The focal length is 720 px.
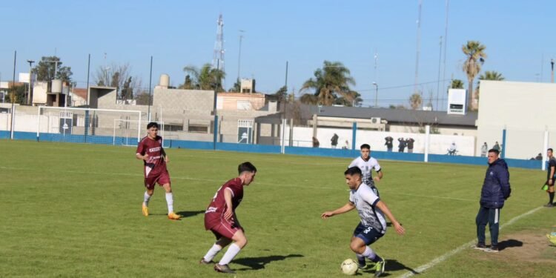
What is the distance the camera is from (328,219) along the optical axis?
16453 millimetres

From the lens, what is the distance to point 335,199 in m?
21.4

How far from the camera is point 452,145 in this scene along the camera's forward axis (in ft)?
198

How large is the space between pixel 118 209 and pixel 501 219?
980cm

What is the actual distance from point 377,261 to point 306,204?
30.6 feet

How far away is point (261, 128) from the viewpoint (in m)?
67.8

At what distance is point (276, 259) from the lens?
11.0 m

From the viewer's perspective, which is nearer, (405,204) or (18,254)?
(18,254)

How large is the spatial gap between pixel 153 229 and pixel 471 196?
15092 millimetres

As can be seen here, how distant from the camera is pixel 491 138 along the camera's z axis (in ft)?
188

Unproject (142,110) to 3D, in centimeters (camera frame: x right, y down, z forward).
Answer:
(-1437, -299, 7688)

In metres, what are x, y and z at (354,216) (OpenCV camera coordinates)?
(1.83, 1.85, 17.25)

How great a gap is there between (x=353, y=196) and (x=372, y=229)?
53cm

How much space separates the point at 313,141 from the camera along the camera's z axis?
61.6 m

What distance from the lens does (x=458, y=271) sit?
10883mm

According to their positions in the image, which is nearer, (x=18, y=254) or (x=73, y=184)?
(x=18, y=254)

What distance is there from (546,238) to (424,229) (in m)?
2.56

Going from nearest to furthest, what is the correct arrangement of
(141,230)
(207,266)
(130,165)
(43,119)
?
(207,266)
(141,230)
(130,165)
(43,119)

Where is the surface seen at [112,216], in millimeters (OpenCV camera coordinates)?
(-3363, 1580, 14695)

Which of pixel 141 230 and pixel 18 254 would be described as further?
pixel 141 230

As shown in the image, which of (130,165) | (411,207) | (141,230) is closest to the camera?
(141,230)

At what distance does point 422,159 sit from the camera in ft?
182

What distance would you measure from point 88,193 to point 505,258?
433 inches
